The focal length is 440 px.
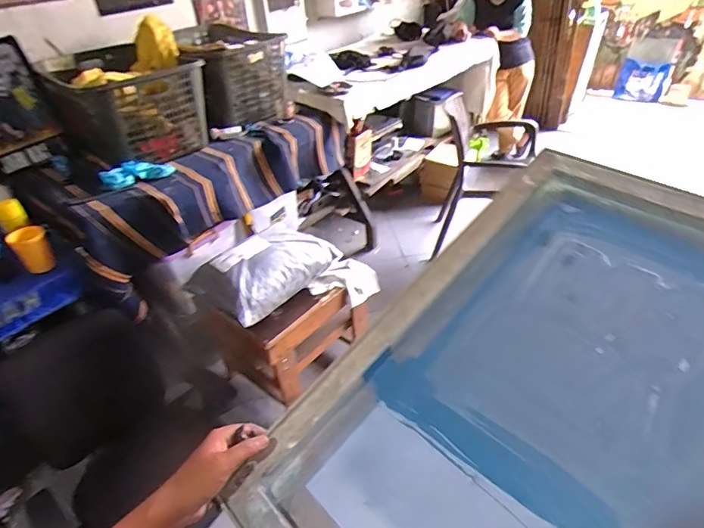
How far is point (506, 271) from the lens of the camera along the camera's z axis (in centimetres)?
60.1

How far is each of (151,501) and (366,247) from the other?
2.141 meters

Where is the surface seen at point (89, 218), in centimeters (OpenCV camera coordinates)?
(-80.1, -14.0, 135.6)

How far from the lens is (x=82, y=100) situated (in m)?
1.433

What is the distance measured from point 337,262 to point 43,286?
0.924 m

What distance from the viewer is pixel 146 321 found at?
1.564 m

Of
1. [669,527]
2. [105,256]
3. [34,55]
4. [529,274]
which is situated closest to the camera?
[669,527]

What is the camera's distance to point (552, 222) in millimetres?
633

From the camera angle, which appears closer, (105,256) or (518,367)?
(518,367)

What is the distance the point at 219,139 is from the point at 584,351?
1484mm

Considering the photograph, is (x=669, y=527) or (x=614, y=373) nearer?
(x=669, y=527)

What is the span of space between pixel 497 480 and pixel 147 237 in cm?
133.8

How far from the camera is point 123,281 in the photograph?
1.437m

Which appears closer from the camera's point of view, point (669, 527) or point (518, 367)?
point (669, 527)

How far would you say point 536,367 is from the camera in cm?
52.3

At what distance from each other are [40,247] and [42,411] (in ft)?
1.918

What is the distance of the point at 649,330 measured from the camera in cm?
51.4

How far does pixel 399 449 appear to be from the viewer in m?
0.502

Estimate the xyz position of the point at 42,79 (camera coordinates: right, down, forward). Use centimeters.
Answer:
(-97.9, -58.5, 140.3)

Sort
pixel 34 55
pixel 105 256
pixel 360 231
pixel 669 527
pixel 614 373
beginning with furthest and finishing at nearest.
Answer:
pixel 360 231
pixel 34 55
pixel 105 256
pixel 614 373
pixel 669 527

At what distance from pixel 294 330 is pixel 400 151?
164.2 centimetres

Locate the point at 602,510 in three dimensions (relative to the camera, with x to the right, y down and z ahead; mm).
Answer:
(235, 230, 415)

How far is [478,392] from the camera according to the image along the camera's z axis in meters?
0.525
